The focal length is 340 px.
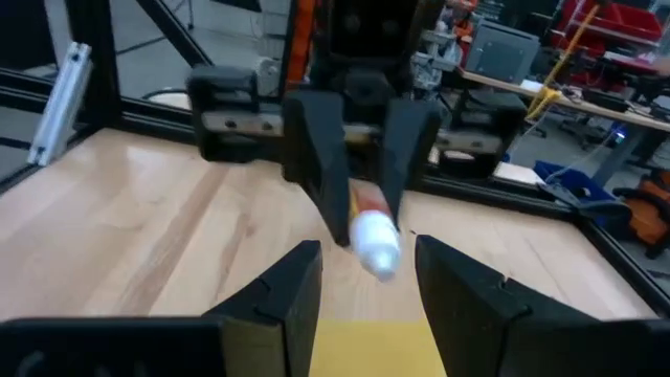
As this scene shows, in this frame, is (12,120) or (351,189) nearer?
(351,189)

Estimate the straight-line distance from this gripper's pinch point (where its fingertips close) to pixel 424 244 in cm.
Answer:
1.9

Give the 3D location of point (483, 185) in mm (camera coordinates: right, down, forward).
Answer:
(232, -7, 535)

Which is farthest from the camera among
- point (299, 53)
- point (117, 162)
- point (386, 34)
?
point (299, 53)

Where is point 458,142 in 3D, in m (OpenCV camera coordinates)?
(0.071, -0.028, 0.199)

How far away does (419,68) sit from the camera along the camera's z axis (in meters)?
1.877

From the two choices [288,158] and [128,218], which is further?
[128,218]

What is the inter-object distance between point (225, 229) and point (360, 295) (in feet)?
0.498

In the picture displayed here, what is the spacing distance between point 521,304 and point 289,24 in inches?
87.94

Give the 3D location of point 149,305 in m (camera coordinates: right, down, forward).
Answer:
(-0.145, 0.089, 0.260)

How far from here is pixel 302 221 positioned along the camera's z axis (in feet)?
1.271

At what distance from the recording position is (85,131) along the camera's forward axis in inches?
16.92

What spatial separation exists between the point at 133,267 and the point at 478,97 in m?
0.295

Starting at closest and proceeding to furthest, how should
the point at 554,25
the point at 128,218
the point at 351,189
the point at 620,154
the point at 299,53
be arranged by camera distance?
the point at 351,189
the point at 128,218
the point at 299,53
the point at 620,154
the point at 554,25

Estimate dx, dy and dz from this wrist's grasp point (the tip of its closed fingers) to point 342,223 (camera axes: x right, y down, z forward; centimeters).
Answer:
(-0.8, -0.5, 3.1)

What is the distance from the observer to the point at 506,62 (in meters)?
1.880

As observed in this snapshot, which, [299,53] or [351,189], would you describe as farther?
[299,53]

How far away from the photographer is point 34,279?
25.6cm

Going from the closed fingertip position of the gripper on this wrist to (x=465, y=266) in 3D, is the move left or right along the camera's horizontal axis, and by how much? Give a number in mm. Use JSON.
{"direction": "right", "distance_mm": 20}

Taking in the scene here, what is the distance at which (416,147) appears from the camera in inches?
6.44

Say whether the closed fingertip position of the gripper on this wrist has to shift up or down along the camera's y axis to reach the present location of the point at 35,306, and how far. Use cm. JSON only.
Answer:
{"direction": "down", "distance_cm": 6.4}

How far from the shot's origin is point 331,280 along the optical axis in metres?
0.325

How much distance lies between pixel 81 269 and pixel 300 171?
22.1cm

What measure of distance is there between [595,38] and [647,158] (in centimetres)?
131.3

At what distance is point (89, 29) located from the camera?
390 mm

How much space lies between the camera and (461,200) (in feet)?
1.677

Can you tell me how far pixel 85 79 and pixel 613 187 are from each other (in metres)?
3.292
